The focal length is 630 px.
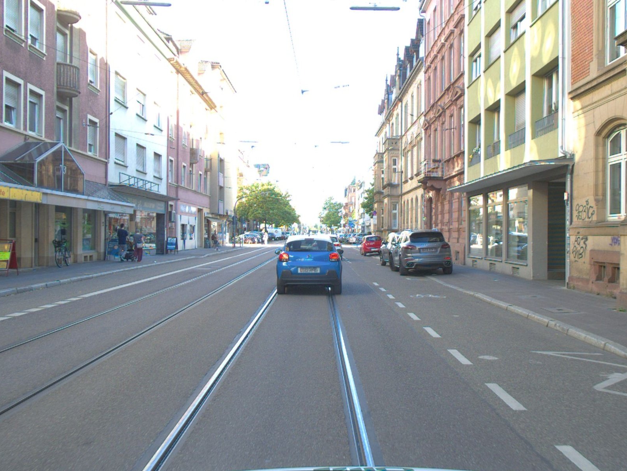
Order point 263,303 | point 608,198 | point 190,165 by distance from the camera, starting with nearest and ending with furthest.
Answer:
point 263,303
point 608,198
point 190,165

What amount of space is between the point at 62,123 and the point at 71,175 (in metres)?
3.67

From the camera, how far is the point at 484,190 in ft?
86.9

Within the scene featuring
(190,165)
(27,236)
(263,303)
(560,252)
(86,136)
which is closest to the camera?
(263,303)

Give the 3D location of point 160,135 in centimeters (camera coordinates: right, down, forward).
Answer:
(-1050, -654, 4385)

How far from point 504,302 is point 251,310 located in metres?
5.64

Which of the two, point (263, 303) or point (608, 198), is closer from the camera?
point (263, 303)

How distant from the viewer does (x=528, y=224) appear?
20.9 metres

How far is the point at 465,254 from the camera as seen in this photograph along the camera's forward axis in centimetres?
2969

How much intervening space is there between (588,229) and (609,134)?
2330 millimetres

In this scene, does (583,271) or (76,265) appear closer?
(583,271)

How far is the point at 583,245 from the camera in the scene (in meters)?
16.6

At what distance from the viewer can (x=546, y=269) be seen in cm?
2041

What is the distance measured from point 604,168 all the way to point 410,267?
9.70 meters

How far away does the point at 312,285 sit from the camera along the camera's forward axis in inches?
620

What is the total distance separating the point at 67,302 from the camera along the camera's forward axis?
1464 cm

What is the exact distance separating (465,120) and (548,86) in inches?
386

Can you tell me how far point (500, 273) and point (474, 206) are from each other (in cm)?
619

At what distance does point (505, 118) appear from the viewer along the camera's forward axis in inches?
918

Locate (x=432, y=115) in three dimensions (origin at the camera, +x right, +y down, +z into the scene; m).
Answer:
(7.34, -7.05, 38.73)

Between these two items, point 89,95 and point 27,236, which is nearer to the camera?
point 27,236

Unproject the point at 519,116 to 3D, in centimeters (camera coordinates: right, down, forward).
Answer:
(757, -416, 2300)

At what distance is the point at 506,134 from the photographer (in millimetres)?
23288
